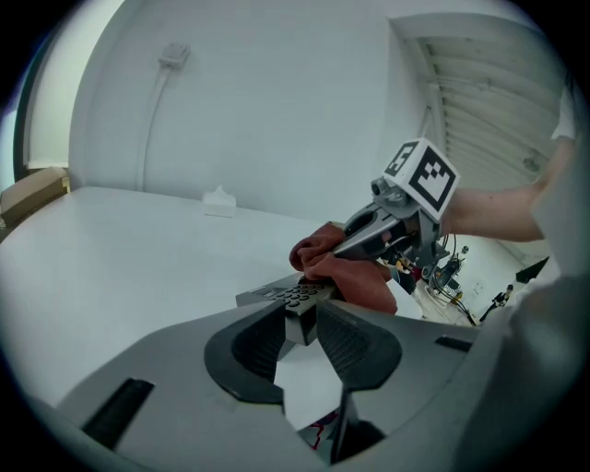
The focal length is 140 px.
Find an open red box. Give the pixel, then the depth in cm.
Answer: This image doesn't seem to have an open red box in it.
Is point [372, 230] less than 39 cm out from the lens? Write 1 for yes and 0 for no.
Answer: 1
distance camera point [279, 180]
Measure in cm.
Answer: About 63.2 cm
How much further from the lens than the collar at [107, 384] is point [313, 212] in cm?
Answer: I can't spot any collar.
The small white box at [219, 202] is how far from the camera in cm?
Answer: About 37.8 cm
